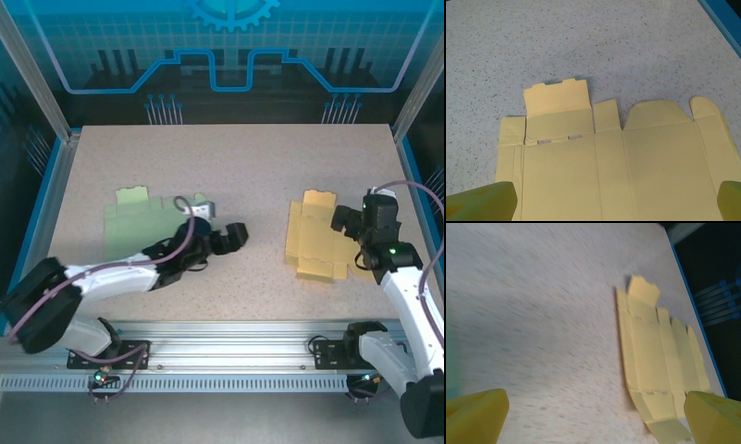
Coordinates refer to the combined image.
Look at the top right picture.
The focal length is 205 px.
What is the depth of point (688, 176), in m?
0.26
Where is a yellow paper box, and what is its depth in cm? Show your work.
Position in the image: (617, 182)
Opposite edges: (498, 158), (739, 158)
Size in the image = 739 − 498 = 241 px
Real size ≈ 32.4 cm
Distance = focal length × real size / size in the image = 205 × 32.4 / 241 = 27.6 cm
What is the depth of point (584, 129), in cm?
29.3
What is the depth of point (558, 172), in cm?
27.0
